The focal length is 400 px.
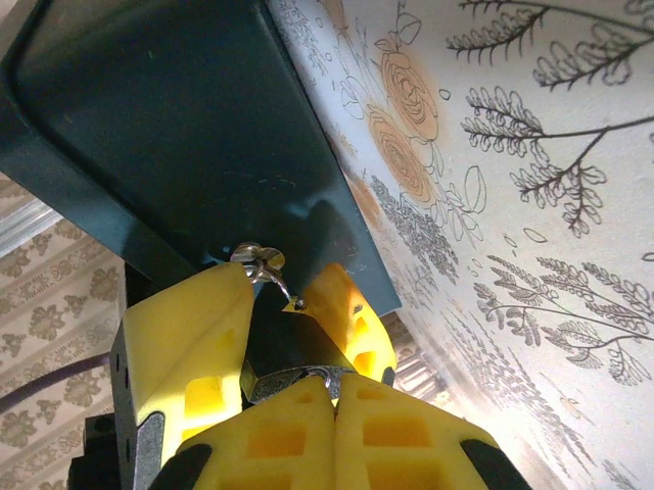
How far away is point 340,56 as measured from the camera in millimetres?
138

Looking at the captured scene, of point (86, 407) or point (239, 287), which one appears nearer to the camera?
point (239, 287)

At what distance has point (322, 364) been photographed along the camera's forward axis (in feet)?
0.343

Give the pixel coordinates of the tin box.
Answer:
(174, 112)

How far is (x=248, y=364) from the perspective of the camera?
0.102 m

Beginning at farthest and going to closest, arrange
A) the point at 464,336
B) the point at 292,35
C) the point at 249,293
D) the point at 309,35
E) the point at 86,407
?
the point at 86,407
the point at 464,336
the point at 292,35
the point at 309,35
the point at 249,293

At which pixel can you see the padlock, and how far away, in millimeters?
[260,262], 137 millimeters

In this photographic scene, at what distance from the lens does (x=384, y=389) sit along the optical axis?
8.1cm

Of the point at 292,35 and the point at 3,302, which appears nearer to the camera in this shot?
the point at 292,35

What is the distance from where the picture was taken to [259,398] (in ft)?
0.330

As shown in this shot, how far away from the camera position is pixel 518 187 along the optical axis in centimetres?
8.2

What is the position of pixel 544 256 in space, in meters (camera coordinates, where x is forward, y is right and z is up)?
(0.090, 0.048, -0.003)

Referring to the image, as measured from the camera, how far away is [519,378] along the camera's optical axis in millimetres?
172

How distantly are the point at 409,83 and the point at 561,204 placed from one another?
50mm

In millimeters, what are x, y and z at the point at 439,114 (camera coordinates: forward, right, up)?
(96, 26, 31)

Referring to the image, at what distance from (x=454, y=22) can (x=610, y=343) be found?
0.239 feet

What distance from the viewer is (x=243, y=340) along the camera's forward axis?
0.099 meters

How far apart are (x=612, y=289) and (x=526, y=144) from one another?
31 millimetres

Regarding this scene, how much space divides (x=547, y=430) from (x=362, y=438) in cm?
15.7
